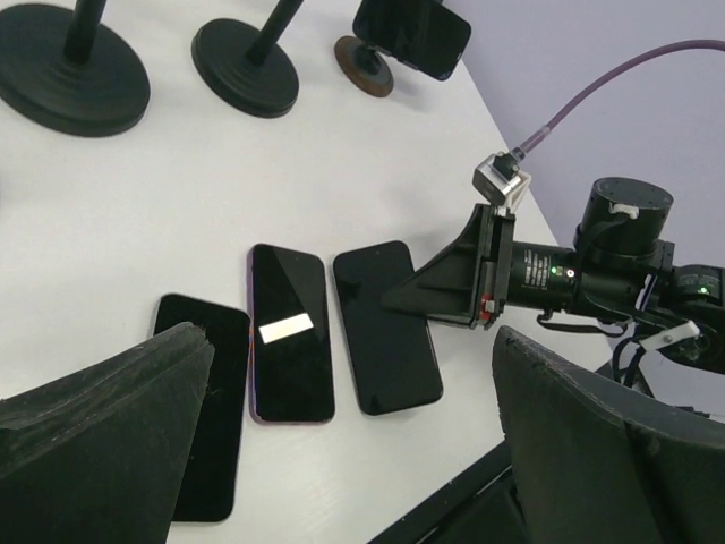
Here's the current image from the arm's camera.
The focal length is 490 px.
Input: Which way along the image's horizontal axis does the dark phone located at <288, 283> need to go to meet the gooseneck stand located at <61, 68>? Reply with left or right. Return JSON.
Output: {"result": "left"}
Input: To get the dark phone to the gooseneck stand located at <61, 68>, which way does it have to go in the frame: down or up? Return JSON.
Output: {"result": "up"}
